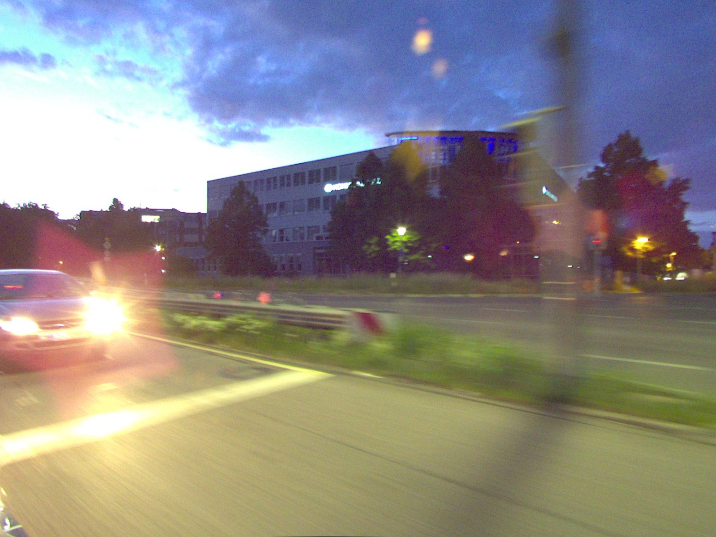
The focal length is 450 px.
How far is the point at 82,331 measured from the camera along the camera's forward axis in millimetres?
6727

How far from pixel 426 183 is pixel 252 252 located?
3004 cm

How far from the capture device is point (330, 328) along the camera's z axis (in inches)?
330

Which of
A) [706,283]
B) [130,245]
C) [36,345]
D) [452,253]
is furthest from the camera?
[130,245]

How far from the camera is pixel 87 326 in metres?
6.73

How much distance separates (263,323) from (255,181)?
59455 millimetres

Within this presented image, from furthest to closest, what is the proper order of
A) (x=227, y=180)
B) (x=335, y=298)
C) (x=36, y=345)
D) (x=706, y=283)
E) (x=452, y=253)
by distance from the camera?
(x=227, y=180)
(x=452, y=253)
(x=706, y=283)
(x=335, y=298)
(x=36, y=345)

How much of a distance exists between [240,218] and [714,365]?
4148cm

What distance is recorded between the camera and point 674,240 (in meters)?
39.2

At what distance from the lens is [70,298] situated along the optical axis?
6.72 meters

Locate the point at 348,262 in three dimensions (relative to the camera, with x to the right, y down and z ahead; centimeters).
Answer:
(-87, -57, 4120)

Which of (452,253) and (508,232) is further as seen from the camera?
(452,253)

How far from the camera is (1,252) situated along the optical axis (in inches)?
2182

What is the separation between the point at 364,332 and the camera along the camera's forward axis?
7557mm

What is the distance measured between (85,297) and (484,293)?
60.4 ft

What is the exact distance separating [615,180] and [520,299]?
81.2ft

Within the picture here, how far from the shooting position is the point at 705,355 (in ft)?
25.7

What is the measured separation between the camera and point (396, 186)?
1415 inches

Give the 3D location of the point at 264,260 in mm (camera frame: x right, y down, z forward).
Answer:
(-10313, -879, 48649)

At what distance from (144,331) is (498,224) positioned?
29.9m

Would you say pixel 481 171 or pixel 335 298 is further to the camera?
pixel 481 171

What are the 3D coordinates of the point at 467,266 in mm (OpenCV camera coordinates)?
(10402, -242, 43228)

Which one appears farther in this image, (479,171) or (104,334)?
(479,171)
